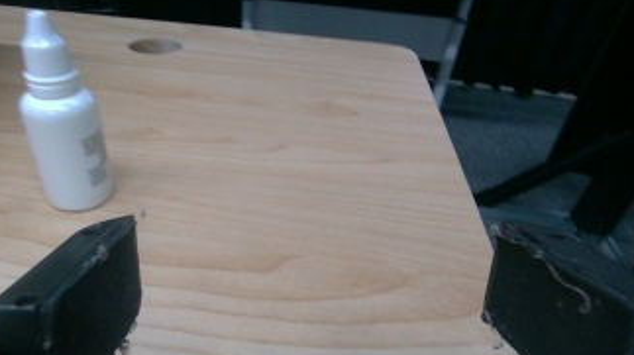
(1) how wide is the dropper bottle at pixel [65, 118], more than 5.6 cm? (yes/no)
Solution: no
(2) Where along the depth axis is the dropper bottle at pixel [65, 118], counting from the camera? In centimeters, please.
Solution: 17.5 cm
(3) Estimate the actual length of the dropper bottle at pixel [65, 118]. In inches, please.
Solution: 3.3 in
